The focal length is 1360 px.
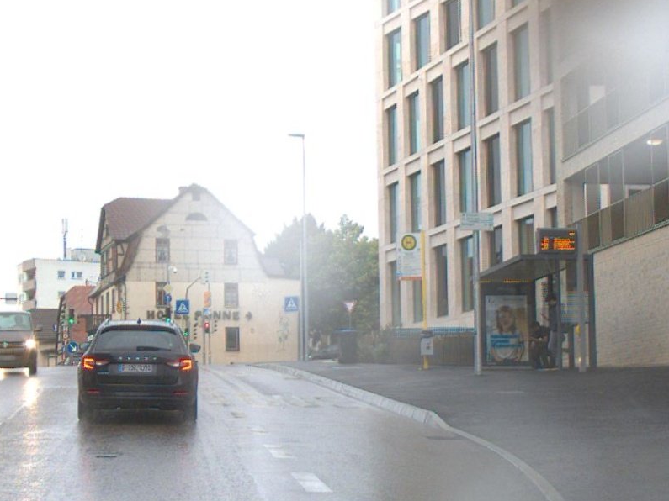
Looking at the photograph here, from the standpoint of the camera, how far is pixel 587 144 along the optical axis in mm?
38855

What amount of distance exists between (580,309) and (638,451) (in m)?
17.6

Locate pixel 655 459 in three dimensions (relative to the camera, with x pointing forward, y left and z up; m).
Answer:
(14.73, -3.40, -2.13)

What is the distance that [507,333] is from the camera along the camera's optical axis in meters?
37.3

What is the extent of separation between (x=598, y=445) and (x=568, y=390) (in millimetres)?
9336

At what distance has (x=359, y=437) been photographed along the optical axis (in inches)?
702

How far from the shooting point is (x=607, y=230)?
37.8 m

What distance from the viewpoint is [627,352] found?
36190 millimetres

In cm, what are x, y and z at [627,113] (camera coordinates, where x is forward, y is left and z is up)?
(3630, -758, 337)

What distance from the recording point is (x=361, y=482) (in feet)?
43.4

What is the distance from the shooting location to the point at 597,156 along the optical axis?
3830 cm

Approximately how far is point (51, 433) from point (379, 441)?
429 centimetres

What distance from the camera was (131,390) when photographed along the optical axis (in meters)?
18.8

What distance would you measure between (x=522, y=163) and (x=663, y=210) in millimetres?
23635

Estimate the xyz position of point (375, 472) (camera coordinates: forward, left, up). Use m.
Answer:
(13.94, -0.42, -2.18)

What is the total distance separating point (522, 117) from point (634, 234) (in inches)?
845

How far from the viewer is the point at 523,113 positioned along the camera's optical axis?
185ft
